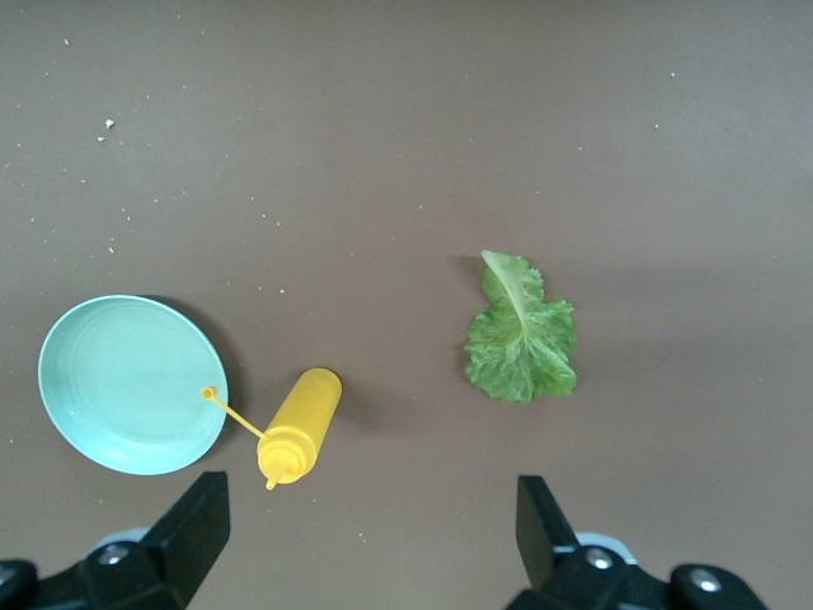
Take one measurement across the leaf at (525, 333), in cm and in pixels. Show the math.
Physical size ≈ 13.8 cm
Edge pixels: (514, 400), (536, 270)
Size in pixels = √((536 - 514)² + (400 - 270)²) = 132 px
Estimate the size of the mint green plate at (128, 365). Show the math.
Physical size ≈ 19.5 cm
Edge pixels: (39, 373), (227, 396)
Size in pixels = √((227 - 39)² + (396 - 373)²) = 189 px
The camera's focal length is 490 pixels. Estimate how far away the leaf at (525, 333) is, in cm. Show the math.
Distance = focal length · physical size / size in pixels = 490 · 13.8 / 132 = 51.2 cm
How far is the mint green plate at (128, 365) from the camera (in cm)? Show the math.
Distance = focal length · physical size / size in pixels = 490 · 19.5 / 189 = 50.6 cm
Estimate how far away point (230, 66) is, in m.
0.46
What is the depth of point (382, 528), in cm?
56.4
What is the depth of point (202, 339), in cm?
49.2
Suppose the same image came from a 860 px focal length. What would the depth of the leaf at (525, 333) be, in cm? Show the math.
Distance = focal length · physical size / size in pixels = 860 · 13.8 / 132 = 89.9 cm
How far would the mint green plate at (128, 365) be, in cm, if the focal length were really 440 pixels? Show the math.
Distance = focal length · physical size / size in pixels = 440 · 19.5 / 189 = 45.4 cm
